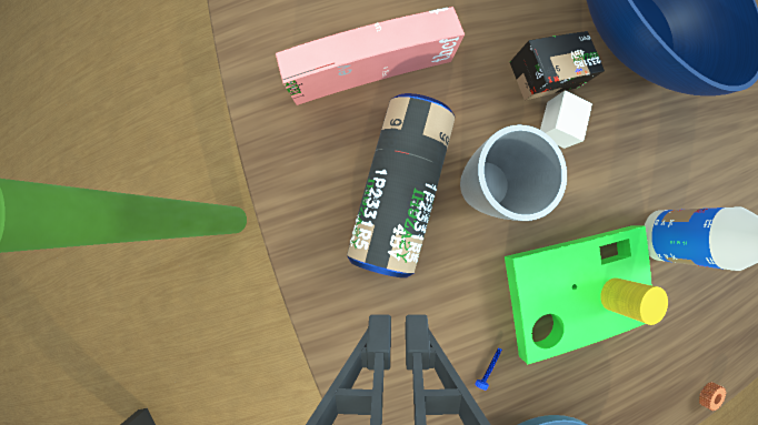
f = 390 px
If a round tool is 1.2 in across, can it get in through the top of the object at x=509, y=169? yes
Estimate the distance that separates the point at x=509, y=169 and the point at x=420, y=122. 3.7 in
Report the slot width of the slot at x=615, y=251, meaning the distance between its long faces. 0.7 in
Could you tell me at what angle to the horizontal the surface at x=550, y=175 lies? 88 degrees
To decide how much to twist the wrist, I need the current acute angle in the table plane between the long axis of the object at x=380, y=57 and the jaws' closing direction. 18 degrees
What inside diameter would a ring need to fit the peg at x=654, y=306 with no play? 1.2 in
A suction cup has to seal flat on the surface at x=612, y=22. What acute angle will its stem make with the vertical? 75 degrees
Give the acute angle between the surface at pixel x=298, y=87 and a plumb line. 0 degrees
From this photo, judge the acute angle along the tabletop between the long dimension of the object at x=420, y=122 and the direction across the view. 75 degrees
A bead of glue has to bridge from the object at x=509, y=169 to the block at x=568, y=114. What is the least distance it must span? 1.6 in
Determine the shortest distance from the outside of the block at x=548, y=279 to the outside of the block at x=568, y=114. 3.3 in
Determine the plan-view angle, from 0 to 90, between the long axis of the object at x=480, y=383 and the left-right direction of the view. 65 degrees
